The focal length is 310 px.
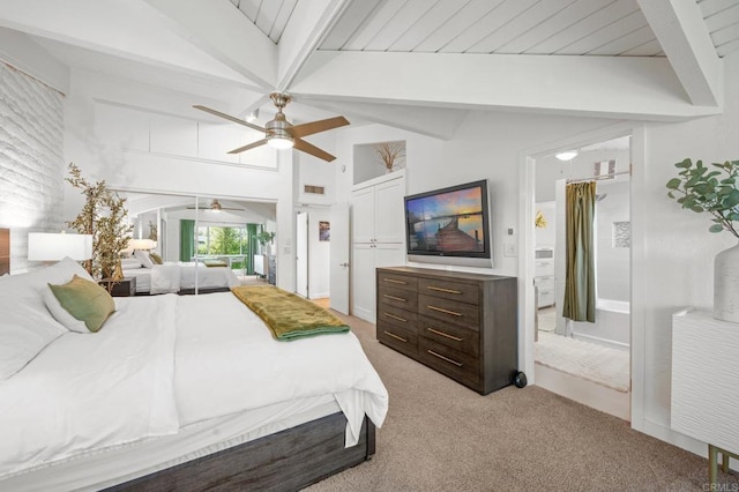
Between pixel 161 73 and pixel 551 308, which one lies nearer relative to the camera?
pixel 161 73

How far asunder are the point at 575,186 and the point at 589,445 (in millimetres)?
3094

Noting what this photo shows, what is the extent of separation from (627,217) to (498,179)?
2.54 m

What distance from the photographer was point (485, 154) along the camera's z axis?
3215 mm

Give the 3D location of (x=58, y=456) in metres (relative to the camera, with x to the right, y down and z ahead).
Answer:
(-1.09, 0.73, 1.08)

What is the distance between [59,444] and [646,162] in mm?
3399

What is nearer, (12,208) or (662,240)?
(662,240)

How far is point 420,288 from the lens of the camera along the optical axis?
3238 millimetres

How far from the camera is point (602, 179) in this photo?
3.68m

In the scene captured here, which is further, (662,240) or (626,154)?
(626,154)

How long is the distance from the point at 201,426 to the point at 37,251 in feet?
8.02

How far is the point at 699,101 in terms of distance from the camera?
1.83m

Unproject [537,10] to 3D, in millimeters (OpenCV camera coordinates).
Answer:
(892, -1248, 1645)

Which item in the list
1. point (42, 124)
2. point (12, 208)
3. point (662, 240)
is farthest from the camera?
point (42, 124)

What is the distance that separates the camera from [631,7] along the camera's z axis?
1548 millimetres

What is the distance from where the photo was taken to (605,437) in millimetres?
2059

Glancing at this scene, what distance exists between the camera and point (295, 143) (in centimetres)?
267

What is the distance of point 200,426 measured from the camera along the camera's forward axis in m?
1.34

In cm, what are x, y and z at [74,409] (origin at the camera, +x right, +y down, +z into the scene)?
(-105, 58, 111)

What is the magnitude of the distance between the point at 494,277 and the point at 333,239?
11.5ft

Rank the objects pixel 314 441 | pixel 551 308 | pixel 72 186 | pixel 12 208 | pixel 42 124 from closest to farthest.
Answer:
pixel 314 441, pixel 12 208, pixel 42 124, pixel 72 186, pixel 551 308

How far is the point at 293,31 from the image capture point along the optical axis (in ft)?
6.41

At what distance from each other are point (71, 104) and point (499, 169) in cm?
498
